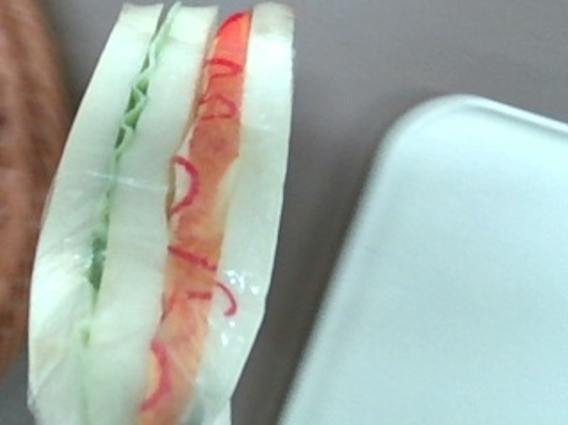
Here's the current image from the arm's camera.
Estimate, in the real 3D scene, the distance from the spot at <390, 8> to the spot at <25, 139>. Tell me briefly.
Roughly 157 millimeters in a straight line.

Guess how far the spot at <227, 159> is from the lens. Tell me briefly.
Around 157 millimeters.

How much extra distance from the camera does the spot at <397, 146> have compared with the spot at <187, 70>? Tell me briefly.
129 millimeters more distance.

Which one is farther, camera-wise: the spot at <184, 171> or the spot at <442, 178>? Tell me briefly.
Farther: the spot at <442, 178>

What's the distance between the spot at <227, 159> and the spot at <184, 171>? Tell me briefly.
~11 millimeters

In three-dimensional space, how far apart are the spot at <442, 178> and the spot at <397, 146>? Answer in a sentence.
It's about 25 millimeters.

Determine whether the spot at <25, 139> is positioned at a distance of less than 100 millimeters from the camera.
no

